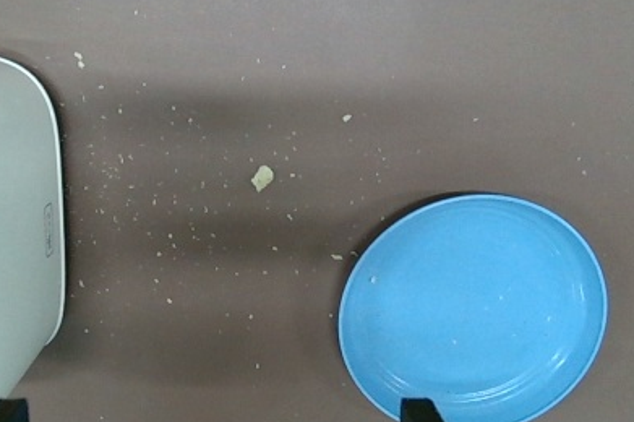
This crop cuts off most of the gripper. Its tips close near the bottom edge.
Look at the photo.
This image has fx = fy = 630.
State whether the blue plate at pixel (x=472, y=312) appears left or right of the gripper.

right

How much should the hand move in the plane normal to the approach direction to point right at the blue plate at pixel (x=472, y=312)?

right: 17.6 cm and down: 7.2 cm

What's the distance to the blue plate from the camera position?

48.2 cm

